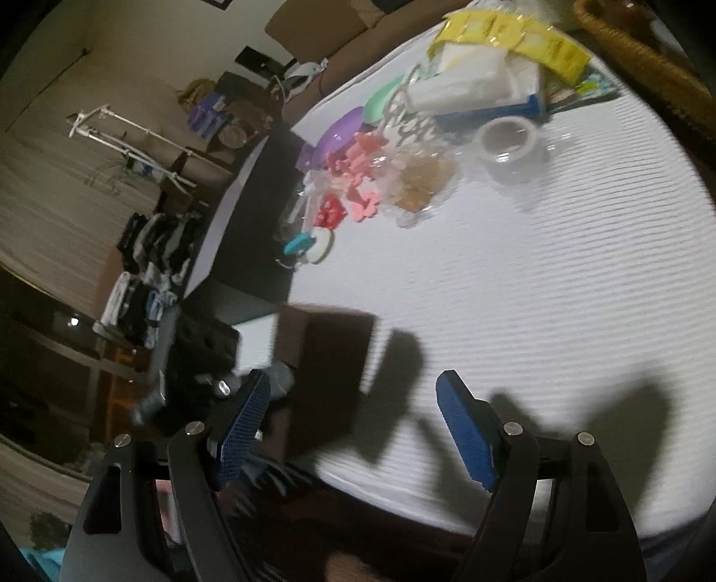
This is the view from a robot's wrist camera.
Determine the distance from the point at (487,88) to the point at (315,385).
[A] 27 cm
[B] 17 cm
[A]

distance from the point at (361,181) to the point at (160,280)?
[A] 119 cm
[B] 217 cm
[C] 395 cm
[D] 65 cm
[A]

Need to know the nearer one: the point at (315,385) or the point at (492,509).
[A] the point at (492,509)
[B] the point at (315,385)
[A]

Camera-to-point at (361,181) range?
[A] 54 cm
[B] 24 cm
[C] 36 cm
[C]

